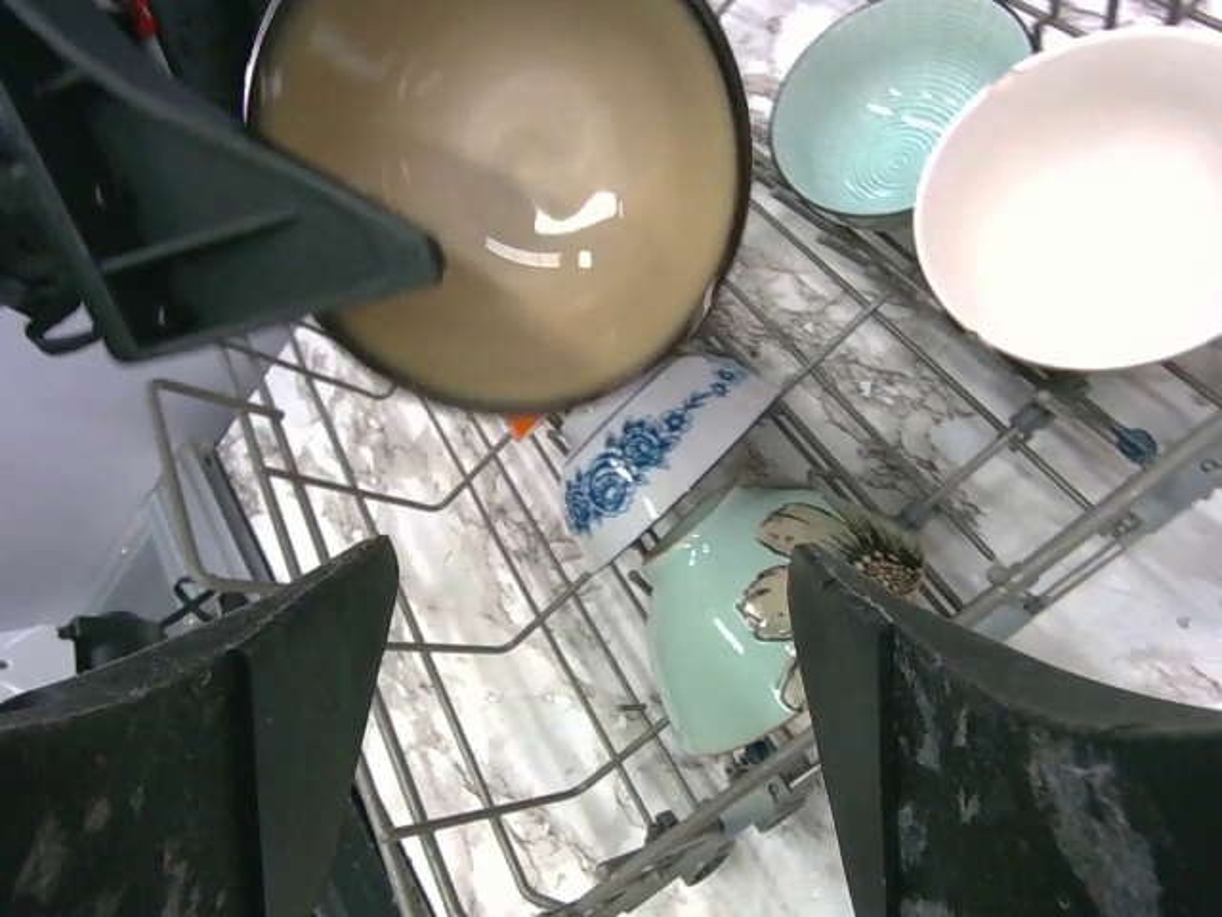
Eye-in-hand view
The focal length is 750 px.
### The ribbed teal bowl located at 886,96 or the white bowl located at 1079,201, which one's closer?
The white bowl

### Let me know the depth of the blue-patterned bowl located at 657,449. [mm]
Approximately 289 mm

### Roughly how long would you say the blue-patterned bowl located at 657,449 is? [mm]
Approximately 99 mm

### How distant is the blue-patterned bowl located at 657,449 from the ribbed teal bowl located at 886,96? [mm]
Approximately 217 mm

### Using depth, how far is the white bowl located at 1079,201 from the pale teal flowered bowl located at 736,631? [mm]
Approximately 220 mm

